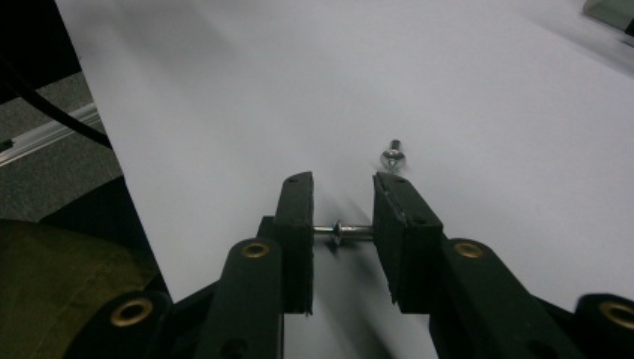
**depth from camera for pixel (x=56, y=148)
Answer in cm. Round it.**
Approx. 97 centimeters.

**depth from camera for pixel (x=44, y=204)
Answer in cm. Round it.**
Approx. 87 centimeters.

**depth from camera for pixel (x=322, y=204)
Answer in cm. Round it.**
Approx. 12 centimeters.

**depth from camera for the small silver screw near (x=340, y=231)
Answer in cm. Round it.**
Approx. 10 centimeters.

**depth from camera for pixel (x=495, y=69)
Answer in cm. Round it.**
Approx. 15 centimeters.

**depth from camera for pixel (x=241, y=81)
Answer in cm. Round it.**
Approx. 16 centimeters.

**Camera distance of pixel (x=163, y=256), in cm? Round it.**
Approx. 12 centimeters.

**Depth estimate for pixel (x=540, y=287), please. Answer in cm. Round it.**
Approx. 10 centimeters.

